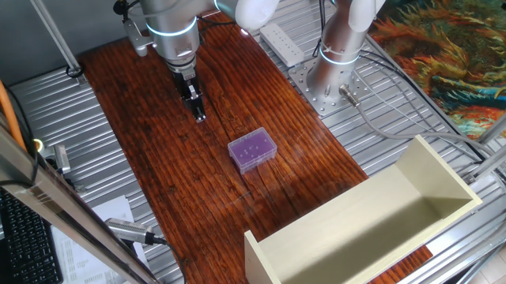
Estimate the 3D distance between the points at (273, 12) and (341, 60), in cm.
46.7
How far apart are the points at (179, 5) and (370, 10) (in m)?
0.527
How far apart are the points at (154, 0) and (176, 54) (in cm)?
13.9
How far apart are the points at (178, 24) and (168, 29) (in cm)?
2.3
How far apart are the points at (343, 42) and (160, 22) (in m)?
0.564
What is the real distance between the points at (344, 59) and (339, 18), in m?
0.144
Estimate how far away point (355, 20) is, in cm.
95.4
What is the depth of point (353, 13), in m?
0.934
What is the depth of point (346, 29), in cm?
99.8
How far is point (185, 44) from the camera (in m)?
0.744
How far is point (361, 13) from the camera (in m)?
0.930
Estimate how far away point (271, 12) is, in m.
0.686
